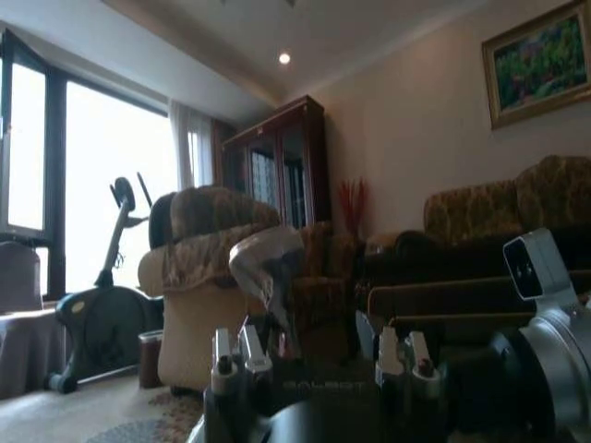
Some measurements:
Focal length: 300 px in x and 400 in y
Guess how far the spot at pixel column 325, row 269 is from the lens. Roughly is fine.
202 centimeters
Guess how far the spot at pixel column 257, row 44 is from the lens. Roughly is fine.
335 centimeters
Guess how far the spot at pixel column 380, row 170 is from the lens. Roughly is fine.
333 centimeters
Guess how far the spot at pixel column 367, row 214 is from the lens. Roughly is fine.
339 centimeters
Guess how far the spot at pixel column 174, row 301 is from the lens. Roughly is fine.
176 centimeters
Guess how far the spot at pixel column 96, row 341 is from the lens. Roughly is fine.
228 centimeters
